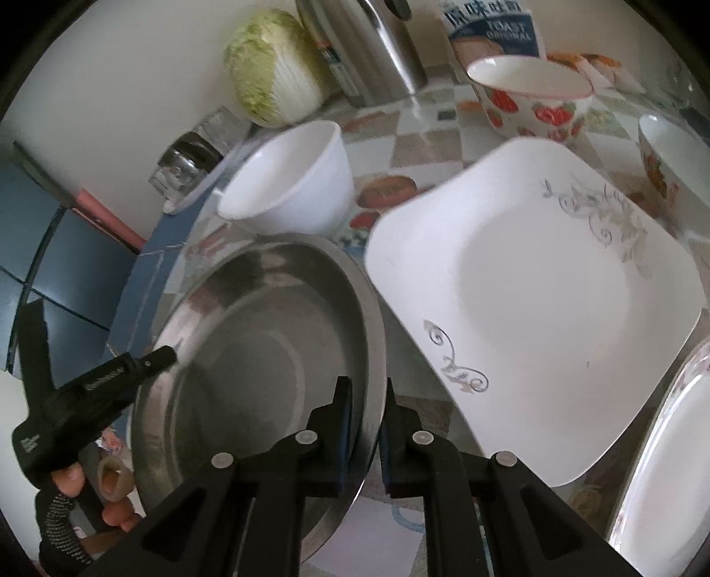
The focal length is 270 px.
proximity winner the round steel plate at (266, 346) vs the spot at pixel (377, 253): The spot at pixel (377, 253).
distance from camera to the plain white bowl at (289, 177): 24.3 centimetres.
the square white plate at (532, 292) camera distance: 12.7 centimetres.
